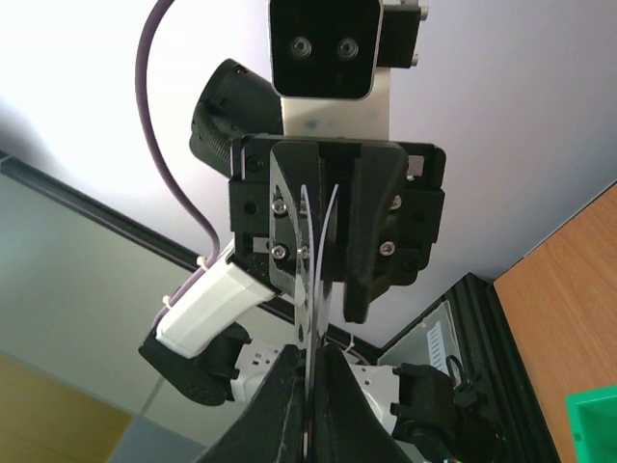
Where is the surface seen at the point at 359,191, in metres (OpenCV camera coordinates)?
(0.018, -0.013, 0.130)

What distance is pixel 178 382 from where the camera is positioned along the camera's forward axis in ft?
1.417

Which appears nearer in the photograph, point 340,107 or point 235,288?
point 340,107

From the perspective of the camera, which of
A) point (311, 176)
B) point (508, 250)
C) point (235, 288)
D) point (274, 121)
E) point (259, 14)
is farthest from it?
point (508, 250)

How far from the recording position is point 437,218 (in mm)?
182

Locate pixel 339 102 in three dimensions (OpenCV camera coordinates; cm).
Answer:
(1.4, -5.5, 16.3)

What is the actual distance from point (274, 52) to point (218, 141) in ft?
0.378

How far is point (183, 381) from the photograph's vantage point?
431 mm

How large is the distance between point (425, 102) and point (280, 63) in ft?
1.523

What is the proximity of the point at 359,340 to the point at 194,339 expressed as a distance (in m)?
0.542

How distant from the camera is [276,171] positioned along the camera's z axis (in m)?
0.147

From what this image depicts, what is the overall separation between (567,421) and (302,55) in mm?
458

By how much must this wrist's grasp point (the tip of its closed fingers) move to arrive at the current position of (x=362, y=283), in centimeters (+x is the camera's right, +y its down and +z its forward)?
(1.3, -1.8, 0.7)

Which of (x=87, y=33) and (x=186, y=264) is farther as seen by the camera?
(x=186, y=264)

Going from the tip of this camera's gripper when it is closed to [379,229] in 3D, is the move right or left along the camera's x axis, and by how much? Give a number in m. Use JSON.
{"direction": "right", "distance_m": 0.021}

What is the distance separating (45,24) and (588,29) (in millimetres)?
781

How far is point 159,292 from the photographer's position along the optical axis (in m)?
0.888

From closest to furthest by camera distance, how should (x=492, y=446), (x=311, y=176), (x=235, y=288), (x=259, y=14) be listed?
(x=311, y=176), (x=235, y=288), (x=492, y=446), (x=259, y=14)

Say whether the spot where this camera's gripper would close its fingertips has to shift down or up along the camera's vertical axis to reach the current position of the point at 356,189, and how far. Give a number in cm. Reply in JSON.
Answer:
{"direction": "up", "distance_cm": 4.7}

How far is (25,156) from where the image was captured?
0.750 metres

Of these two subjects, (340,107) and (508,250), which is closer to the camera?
(340,107)

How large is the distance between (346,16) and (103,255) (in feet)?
2.878

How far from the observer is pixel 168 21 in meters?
0.542

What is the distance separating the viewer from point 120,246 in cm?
83.0

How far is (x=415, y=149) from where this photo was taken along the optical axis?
17.5 cm

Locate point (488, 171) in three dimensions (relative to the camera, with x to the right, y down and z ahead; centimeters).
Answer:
(28.6, -9.3, 59.6)

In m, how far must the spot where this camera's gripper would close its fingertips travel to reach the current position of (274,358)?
0.387
